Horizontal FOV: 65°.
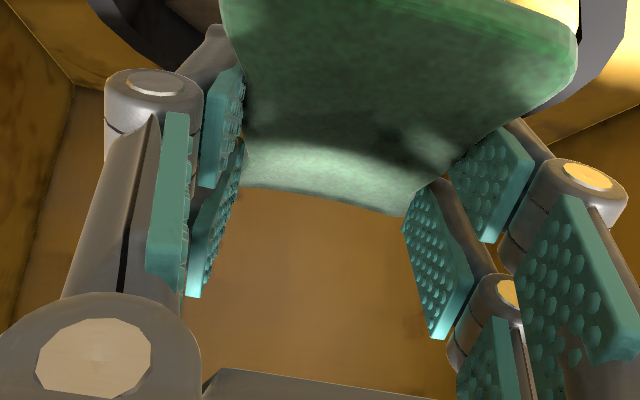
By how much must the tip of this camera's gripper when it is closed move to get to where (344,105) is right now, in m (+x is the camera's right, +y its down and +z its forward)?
(0.000, -0.013, -0.021)

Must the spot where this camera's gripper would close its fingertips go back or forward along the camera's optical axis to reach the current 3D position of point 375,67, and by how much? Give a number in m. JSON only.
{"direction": "back", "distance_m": 0.035}

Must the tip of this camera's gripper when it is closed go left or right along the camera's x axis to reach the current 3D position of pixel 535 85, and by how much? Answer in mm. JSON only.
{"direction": "right", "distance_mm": 33}

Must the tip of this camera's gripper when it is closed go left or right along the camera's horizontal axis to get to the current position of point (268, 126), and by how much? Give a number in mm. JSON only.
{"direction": "left", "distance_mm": 18}

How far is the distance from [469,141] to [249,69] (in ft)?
0.164

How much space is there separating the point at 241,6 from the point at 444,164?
0.064 m

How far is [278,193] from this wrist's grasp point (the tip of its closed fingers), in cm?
31.0

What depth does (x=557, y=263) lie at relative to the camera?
3.06 inches

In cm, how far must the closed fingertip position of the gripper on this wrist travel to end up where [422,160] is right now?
2.1

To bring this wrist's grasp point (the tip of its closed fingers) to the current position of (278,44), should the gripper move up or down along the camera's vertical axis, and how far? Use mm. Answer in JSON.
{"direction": "up", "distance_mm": 20}

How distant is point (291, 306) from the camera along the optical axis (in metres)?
0.422

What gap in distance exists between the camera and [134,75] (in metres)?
0.083

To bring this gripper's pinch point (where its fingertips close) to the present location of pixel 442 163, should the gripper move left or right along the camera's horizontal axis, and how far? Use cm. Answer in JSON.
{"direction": "right", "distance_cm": 2.5}

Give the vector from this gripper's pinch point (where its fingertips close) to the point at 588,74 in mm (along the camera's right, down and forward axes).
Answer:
(95, -39, 59)

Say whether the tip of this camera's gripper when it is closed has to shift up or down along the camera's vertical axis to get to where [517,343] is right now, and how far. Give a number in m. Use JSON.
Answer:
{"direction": "down", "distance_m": 0.035}

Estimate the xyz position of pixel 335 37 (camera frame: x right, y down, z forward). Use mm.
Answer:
(3, -28, 87)

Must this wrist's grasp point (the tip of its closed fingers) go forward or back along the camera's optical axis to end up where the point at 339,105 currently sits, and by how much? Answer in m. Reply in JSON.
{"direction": "back", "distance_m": 0.021}

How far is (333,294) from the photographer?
16.89 inches

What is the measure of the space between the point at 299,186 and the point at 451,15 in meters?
0.089

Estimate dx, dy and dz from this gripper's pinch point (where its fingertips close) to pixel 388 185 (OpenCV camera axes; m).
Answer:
(0.014, 0.004, 0.015)
